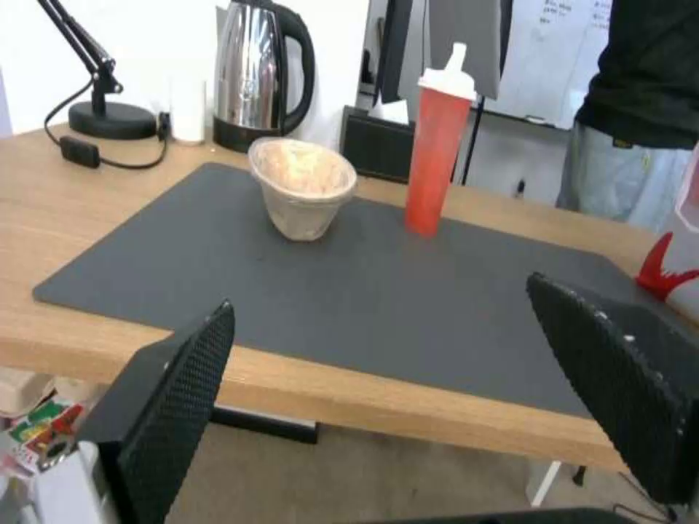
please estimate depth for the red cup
0.518 m.
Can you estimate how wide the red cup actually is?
0.065 m.
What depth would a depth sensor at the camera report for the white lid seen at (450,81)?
0.508 m.
